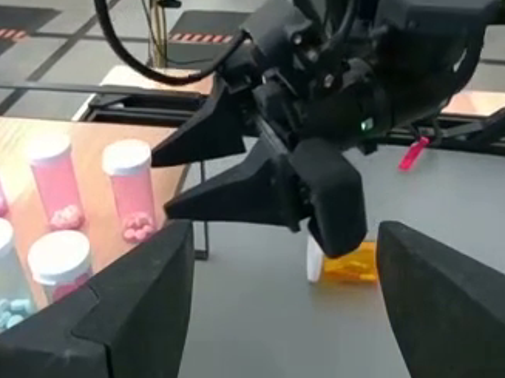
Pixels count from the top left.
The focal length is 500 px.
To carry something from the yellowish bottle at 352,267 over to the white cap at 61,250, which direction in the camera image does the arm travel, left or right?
Left.
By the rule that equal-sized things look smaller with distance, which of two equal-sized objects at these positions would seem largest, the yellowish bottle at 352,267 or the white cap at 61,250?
The white cap.
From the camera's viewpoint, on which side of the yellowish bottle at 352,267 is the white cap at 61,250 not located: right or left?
Right.
